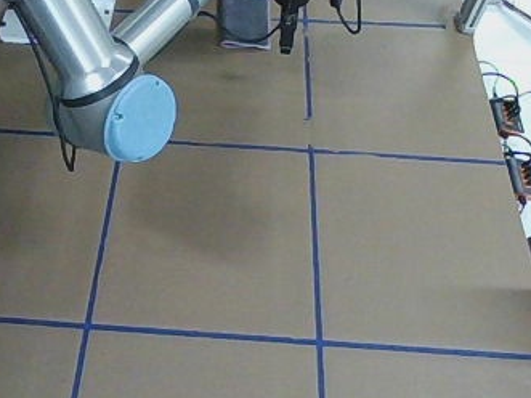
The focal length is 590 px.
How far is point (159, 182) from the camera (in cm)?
119.1
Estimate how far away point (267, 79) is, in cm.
134.8
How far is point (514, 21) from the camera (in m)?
1.619
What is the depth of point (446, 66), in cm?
138.0
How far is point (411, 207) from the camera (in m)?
1.161
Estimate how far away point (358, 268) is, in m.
1.085
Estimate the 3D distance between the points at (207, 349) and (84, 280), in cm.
25.6
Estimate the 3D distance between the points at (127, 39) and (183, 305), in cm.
46.9
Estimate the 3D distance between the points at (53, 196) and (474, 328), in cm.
80.6
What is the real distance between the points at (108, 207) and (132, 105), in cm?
45.3
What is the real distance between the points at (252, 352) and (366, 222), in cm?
34.1
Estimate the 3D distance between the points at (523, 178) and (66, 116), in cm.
100.1
